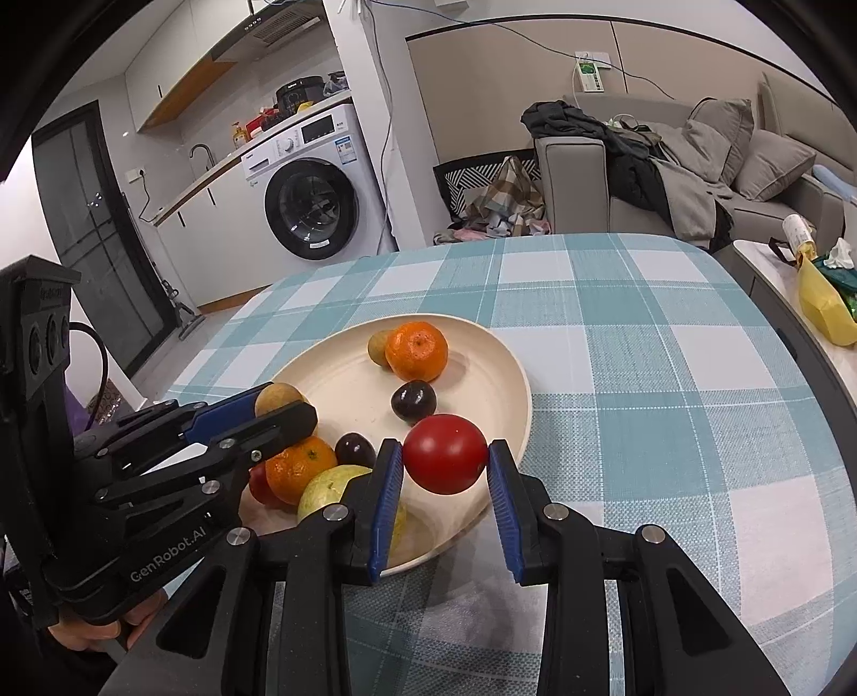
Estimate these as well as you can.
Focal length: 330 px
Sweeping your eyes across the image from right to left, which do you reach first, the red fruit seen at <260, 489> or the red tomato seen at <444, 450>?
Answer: The red tomato.
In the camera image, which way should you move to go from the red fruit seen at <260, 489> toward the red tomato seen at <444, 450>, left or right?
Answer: Right.
